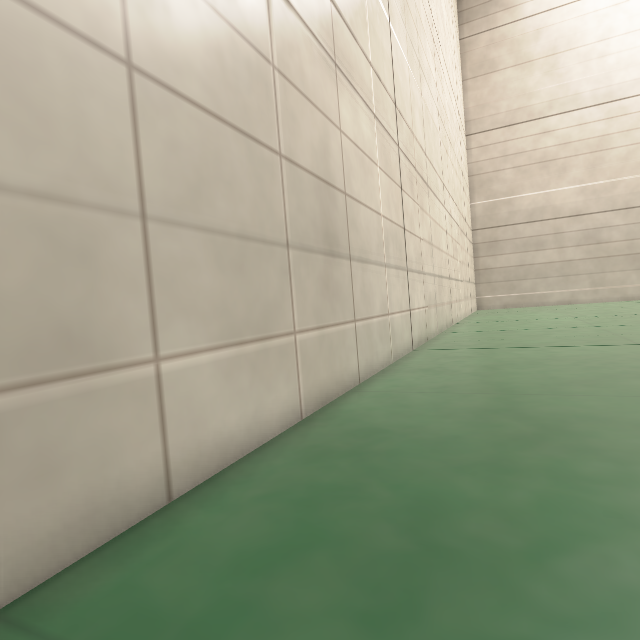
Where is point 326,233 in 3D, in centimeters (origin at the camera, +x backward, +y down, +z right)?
(-61.7, -13.1, 1.0)

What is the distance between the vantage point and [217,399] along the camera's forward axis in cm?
36.9

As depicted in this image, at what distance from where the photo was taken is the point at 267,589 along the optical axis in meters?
0.207

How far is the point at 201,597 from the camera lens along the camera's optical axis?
20.5cm

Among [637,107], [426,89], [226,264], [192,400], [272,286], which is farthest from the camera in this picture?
[637,107]

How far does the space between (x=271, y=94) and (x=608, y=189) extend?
333.4 cm

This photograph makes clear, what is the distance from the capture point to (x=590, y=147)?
2.975m

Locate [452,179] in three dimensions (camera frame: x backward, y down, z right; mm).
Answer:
(-2255, -780, 735)

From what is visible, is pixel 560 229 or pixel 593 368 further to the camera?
pixel 560 229

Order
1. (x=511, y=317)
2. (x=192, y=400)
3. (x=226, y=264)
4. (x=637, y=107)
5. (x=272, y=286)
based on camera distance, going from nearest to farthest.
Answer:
(x=192, y=400), (x=226, y=264), (x=272, y=286), (x=511, y=317), (x=637, y=107)

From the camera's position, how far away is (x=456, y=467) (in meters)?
0.335

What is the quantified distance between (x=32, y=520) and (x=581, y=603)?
0.279 metres

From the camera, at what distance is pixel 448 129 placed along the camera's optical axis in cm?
221.5

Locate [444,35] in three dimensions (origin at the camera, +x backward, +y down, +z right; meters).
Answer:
(-2.303, -1.612, 0.706)

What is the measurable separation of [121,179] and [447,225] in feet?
6.061

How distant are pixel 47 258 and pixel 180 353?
121 mm

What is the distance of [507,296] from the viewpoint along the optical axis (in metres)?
3.271

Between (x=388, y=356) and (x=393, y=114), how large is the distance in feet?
2.102

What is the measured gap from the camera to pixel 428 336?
4.365 ft

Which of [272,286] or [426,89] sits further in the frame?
[426,89]

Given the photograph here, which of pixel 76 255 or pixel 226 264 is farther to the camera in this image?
pixel 226 264

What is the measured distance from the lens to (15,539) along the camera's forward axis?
21.6cm

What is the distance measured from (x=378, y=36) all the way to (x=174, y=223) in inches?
35.64
